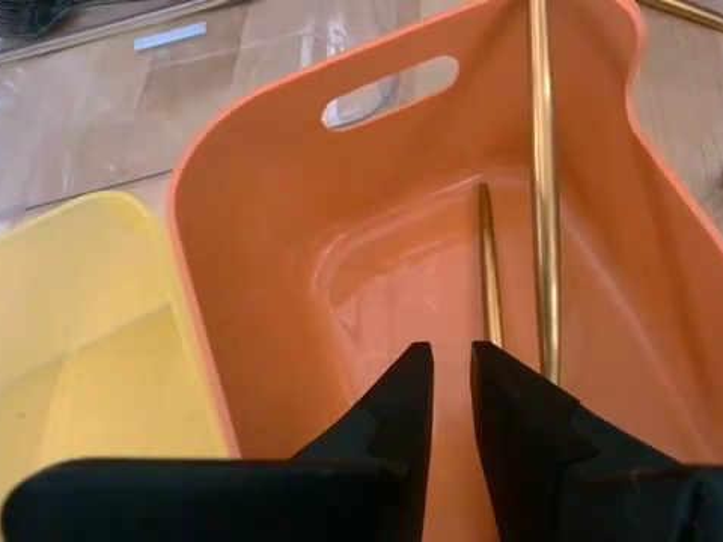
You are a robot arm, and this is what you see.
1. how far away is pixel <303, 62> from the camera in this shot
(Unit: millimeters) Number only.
248
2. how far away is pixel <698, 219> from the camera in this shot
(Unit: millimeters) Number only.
135
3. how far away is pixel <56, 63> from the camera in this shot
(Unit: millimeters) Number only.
277
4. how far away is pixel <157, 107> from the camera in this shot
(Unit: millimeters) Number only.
254
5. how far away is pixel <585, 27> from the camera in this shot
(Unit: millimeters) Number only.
145
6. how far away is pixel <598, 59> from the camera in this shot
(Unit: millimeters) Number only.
148
